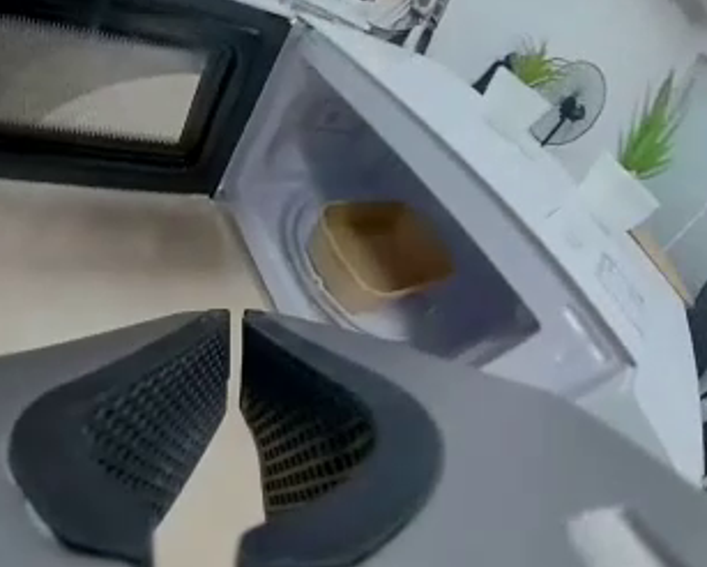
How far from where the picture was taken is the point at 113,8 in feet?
0.540

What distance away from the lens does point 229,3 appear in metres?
0.210

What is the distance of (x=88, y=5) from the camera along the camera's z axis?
15.2 centimetres

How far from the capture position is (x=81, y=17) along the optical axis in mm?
159

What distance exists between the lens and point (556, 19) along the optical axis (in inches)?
105.69

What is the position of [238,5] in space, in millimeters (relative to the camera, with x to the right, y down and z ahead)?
(-87, -230, 217)

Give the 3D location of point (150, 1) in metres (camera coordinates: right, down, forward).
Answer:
(-0.150, -0.213, 0.174)

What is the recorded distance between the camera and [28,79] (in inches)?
7.15

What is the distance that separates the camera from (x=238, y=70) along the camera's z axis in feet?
0.915

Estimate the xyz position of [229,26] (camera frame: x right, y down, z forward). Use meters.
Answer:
(-0.100, -0.220, 0.231)

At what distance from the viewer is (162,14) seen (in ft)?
0.626

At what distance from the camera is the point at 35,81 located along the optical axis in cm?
18.7
